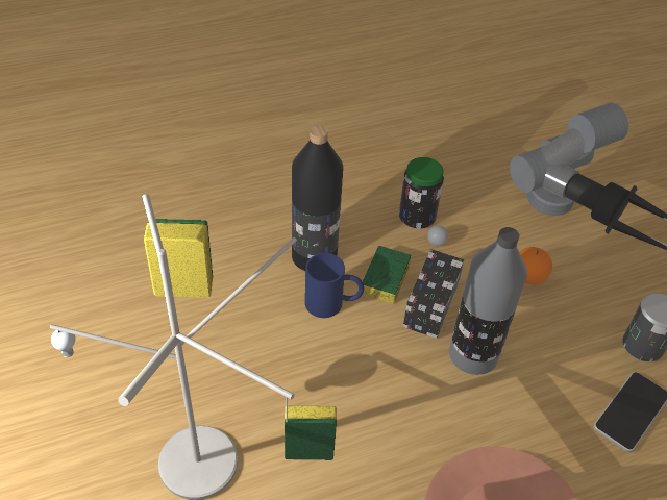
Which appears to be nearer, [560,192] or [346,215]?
[560,192]

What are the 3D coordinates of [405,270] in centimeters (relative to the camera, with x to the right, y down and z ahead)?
(13.5, 3.8, 154.0)

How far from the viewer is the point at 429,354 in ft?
4.743

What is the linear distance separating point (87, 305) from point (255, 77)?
732 mm

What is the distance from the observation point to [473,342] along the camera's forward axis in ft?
4.452

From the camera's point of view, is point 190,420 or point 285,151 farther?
point 285,151

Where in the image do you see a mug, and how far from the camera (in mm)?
(327, 293), 1436 mm

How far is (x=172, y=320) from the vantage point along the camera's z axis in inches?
39.49

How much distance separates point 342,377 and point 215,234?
1.325 feet

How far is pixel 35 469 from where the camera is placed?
1.276 m

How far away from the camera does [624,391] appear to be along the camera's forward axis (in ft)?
4.601

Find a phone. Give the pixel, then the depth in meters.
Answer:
(632,411), 1.376 meters

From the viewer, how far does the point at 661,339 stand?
55.00 inches

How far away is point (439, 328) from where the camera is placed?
1445mm

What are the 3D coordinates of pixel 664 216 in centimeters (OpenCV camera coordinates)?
(57.7, -5.9, 143.4)

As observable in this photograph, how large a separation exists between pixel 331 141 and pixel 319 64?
281 mm

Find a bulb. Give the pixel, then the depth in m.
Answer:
(64,343), 1.022 m

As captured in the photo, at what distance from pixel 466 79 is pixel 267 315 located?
84.0 cm

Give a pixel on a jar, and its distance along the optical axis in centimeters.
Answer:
[421,193], 156.4 centimeters

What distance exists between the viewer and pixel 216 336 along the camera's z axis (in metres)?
1.452

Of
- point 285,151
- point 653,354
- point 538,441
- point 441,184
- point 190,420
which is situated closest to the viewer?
point 190,420
